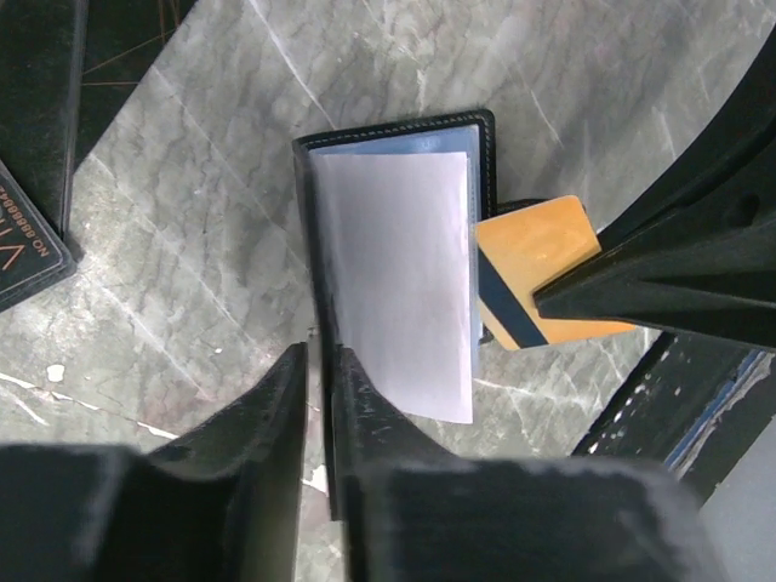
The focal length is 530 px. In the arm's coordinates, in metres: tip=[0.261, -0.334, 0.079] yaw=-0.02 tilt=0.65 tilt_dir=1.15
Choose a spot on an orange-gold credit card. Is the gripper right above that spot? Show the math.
Orange-gold credit card: at (535, 241)
Where the gripper would land: (282, 290)
Gap right in the picture ≈ 0.076 m
Gap up in the picture ≈ 0.027 m
Picture right, in the arm's axes = (cos(yaw), sin(yaw)) = (cos(-0.02), sin(-0.02)) = (1.000, -0.020)
Picture up, in the arm's axes = (-sin(yaw), cos(yaw)) = (0.020, 1.000)
Move = gap right × picture right + gap up × picture up = 0.076 × (1.000, -0.020) + 0.027 × (0.020, 1.000) = (0.077, 0.025) m
Target = tip + move = (0.261, -0.334) + (0.077, 0.025) = (0.338, -0.309) m
Distance to move = √(0.077² + 0.025²) = 0.081 m
Lined up (within 0.02 m)? 0.081 ≥ 0.02, so no
